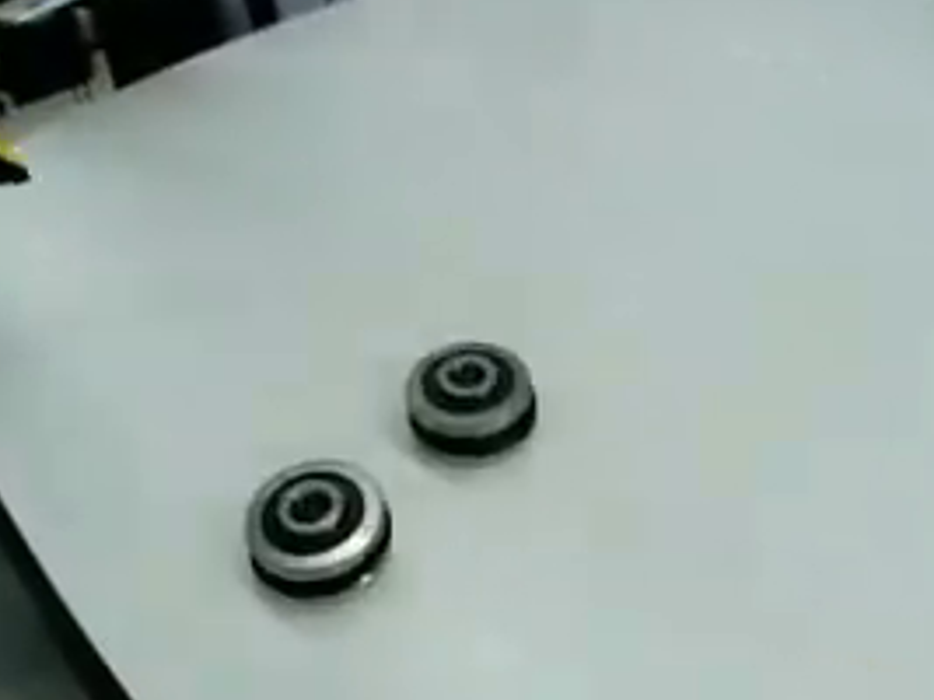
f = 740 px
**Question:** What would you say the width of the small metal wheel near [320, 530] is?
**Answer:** I'd put it at 4.2 centimetres.

